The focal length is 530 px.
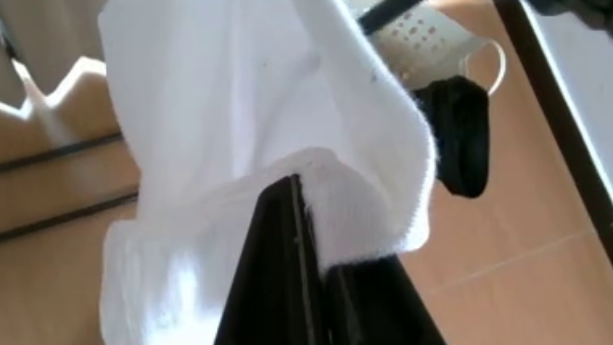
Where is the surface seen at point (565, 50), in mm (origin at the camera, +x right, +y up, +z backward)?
(747, 348, -1614)

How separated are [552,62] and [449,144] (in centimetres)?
72.7

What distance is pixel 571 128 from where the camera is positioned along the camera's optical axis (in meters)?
1.64

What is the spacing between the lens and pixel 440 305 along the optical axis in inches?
54.89

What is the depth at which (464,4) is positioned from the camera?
177.9 cm

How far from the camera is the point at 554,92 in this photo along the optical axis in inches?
65.87

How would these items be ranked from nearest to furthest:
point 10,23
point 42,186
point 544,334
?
point 10,23 < point 42,186 < point 544,334

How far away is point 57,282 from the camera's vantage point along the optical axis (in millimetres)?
1186

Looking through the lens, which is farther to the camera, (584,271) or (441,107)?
(584,271)

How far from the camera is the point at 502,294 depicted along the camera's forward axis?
4.769 ft

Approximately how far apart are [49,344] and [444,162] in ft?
3.19

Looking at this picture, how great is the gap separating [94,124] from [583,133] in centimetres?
137.8

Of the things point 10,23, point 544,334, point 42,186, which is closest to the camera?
point 10,23

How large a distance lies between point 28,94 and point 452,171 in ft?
3.45

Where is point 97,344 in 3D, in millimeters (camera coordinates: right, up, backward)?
(-483, -396, -1161)

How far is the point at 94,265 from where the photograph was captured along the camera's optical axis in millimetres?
1216

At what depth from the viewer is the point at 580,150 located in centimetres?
162.9

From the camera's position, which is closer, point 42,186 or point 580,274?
point 42,186

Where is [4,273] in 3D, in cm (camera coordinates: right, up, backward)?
(-70.3, -23.3, -116.4)

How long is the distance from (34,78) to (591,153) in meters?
1.52

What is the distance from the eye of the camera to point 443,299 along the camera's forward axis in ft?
4.60

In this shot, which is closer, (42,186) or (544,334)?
(42,186)

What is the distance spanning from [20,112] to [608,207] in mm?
1632
